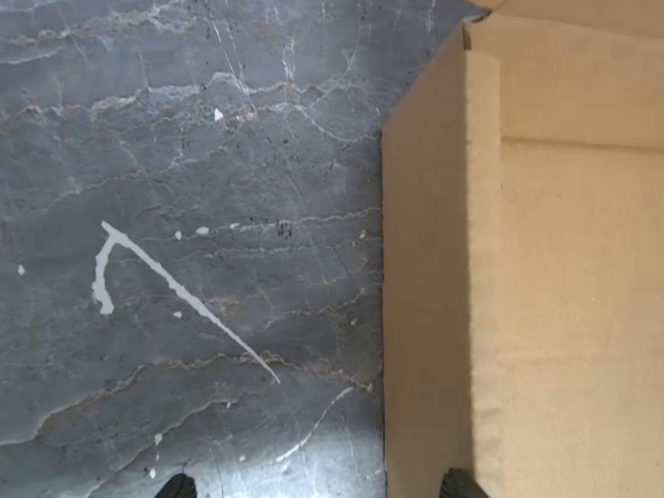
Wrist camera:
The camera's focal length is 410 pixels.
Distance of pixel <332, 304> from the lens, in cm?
Close to 13.8 cm.
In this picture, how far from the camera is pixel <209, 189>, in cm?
That's 13.0 cm.
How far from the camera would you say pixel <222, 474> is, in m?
Approximately 0.125 m.
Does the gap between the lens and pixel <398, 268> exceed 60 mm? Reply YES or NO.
YES.
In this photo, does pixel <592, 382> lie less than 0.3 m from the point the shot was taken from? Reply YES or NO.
YES.
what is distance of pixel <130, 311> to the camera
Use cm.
It's roughly 12.2 cm from the lens.
